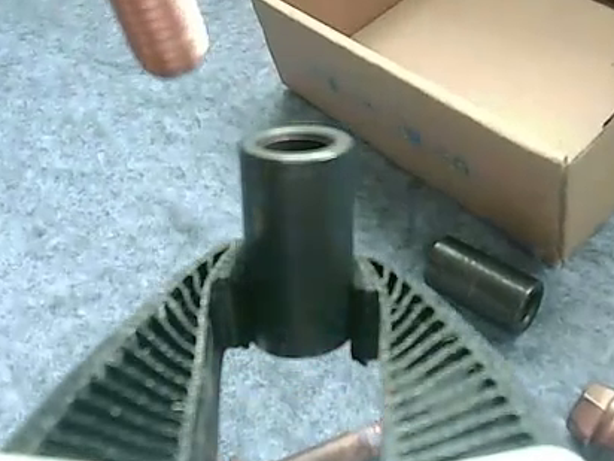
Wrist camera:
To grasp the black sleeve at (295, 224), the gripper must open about 0.018 m.
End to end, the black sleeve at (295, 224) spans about 0.040 m.
